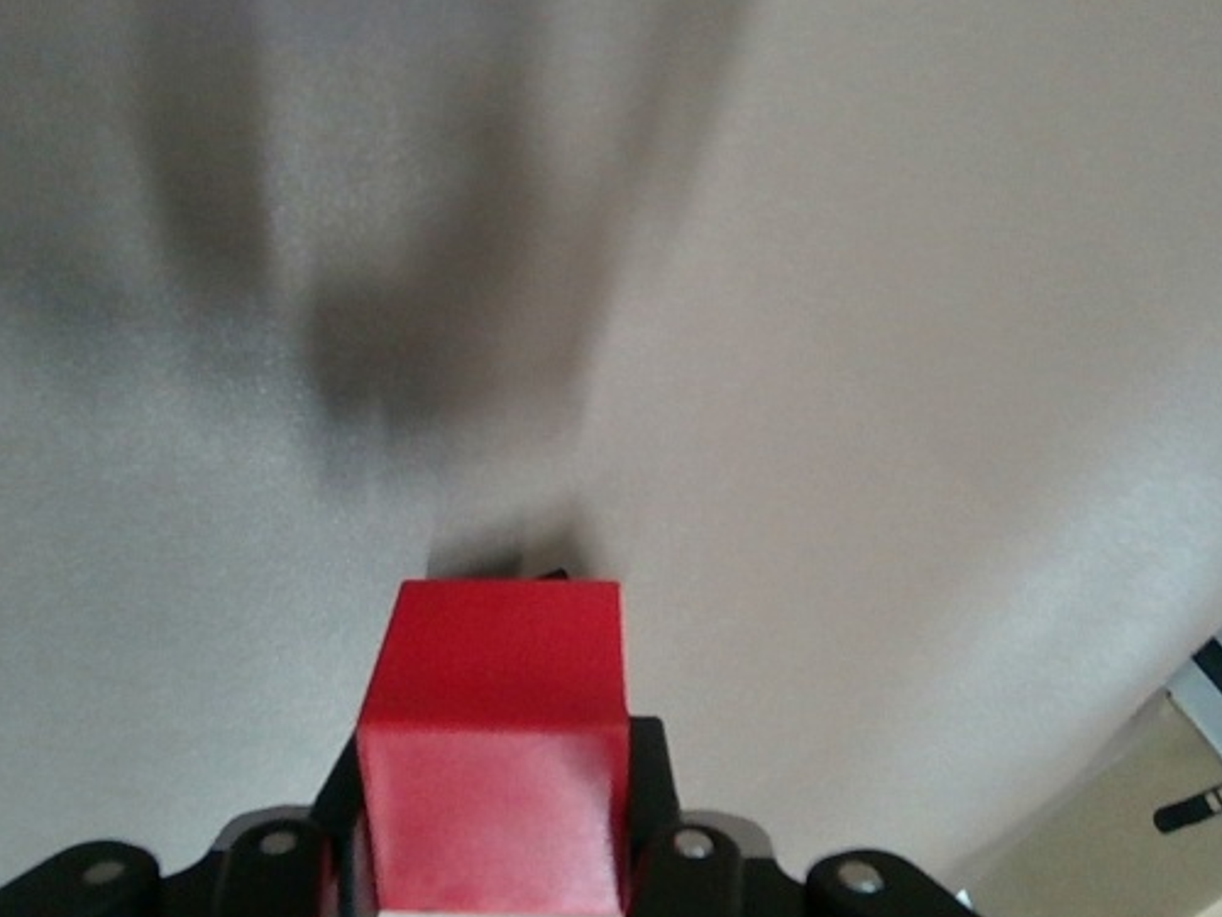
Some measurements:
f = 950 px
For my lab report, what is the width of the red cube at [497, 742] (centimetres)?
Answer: 3.5 cm
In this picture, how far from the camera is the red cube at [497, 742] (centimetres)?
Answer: 12.3 cm
